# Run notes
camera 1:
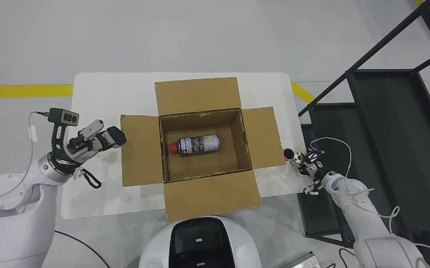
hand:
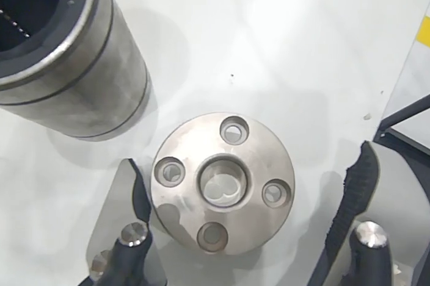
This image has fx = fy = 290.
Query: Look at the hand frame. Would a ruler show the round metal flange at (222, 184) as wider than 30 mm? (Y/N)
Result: Y.
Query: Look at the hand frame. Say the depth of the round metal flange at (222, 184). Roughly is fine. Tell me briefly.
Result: I'd say 113 mm.
